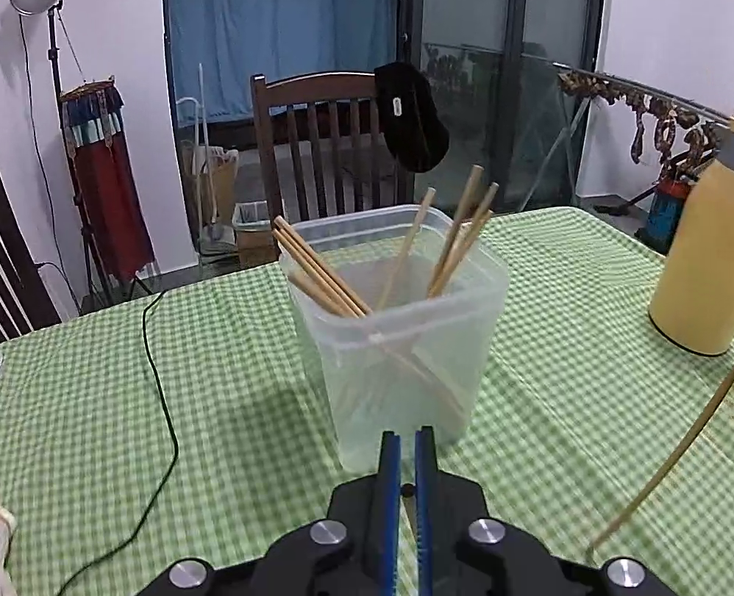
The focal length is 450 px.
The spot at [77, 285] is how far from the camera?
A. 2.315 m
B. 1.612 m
B.
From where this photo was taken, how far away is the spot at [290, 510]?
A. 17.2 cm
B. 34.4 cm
B.
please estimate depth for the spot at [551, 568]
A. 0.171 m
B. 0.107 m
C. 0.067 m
C.
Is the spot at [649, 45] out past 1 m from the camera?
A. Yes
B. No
A.
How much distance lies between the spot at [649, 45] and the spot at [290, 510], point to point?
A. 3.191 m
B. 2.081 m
A.
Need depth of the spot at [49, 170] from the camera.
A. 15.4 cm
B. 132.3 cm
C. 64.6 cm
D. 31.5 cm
B.
